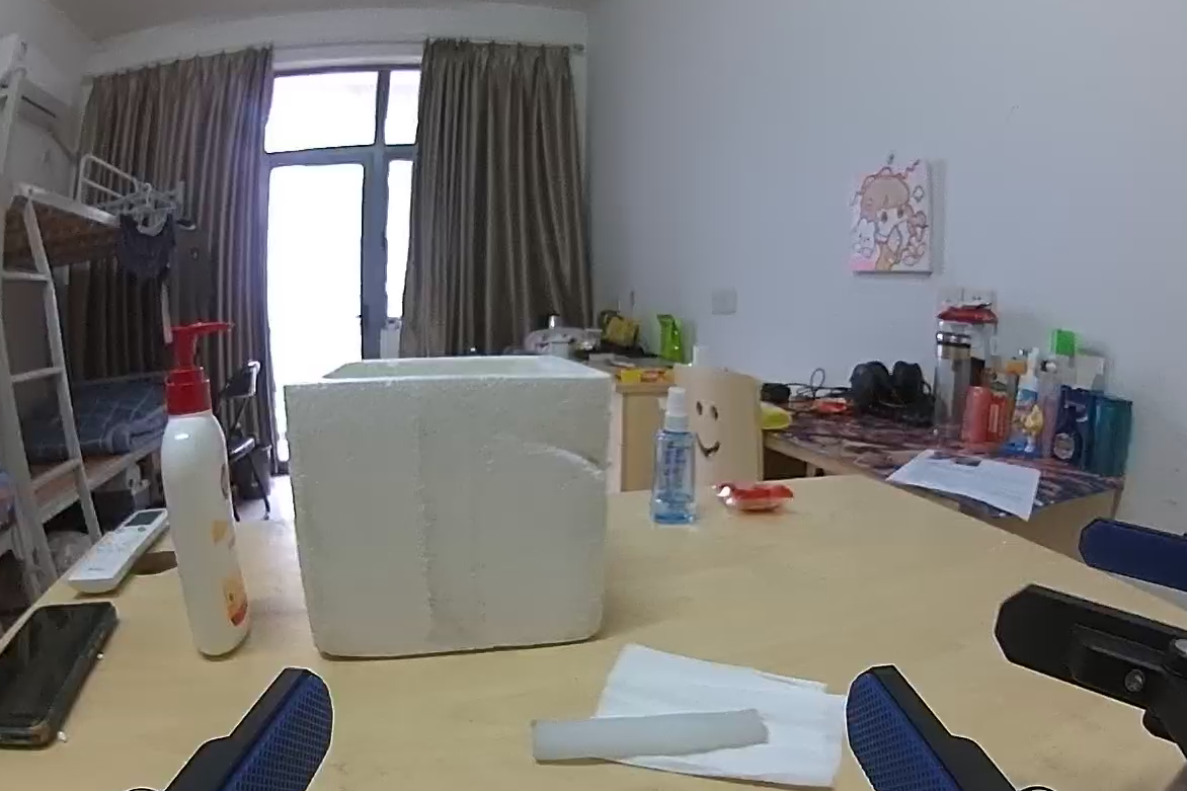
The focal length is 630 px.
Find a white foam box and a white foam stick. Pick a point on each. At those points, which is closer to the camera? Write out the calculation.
White foam box: pixel (450, 485), depth ≈ 32.7 cm
White foam stick: pixel (669, 732), depth ≈ 27.4 cm
Comparison: 27.4 < 32.7
Closer to the camera: white foam stick
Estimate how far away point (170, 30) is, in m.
2.489
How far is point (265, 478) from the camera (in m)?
3.144
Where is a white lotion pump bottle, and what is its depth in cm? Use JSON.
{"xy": [190, 449], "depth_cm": 30.1}
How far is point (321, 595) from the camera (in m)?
0.326
